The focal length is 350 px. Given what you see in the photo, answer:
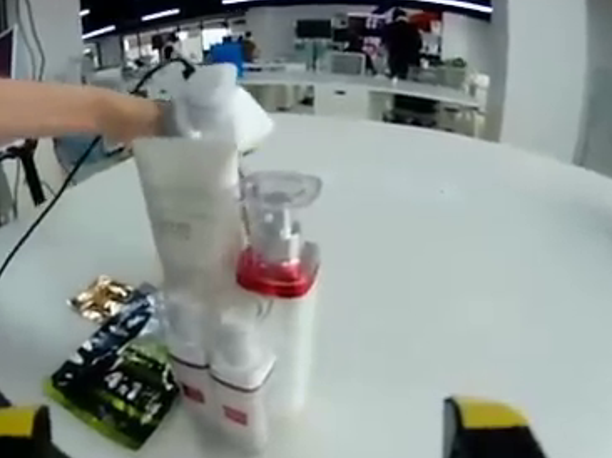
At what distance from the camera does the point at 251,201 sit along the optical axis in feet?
0.515

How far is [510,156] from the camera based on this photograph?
890 millimetres

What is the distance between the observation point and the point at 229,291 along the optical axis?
6.46 inches

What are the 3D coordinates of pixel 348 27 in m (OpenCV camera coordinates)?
(0.696, -2.810, 4.329)

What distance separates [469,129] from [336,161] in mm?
2512

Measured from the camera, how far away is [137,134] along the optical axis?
27.2 centimetres

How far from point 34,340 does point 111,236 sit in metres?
0.207

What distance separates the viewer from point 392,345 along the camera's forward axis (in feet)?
0.937

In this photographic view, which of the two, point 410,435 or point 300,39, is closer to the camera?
point 410,435

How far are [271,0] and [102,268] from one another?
5.755m

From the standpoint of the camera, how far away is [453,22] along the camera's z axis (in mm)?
4313

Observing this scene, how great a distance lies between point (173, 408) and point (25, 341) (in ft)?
0.598

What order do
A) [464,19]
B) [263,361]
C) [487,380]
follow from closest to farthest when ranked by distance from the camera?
1. [263,361]
2. [487,380]
3. [464,19]

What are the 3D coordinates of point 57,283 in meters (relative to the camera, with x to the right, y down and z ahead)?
(-0.292, 0.062, 0.337)

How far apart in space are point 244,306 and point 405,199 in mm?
451

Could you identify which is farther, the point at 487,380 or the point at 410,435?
the point at 487,380

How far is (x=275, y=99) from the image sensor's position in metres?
3.154

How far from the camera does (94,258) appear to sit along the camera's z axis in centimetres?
38.7

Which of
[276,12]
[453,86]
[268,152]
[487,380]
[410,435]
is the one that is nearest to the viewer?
[410,435]

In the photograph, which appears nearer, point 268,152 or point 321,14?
point 268,152

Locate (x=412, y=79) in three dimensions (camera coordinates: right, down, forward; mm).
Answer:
(1150, -1550, 3322)

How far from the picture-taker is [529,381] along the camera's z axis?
0.241 meters

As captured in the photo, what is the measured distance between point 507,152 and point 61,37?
15.294ft
